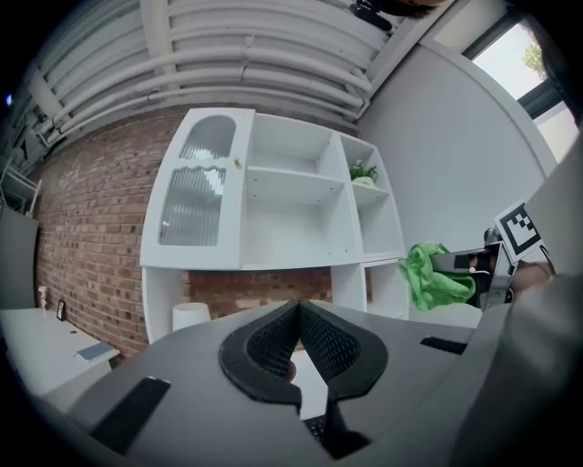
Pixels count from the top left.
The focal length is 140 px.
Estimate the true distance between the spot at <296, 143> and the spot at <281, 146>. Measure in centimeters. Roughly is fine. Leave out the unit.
8

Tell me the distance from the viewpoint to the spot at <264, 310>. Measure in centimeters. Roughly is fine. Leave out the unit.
9

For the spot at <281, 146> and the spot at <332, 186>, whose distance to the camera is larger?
spot at <281, 146>

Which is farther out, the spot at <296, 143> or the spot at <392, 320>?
spot at <296, 143>

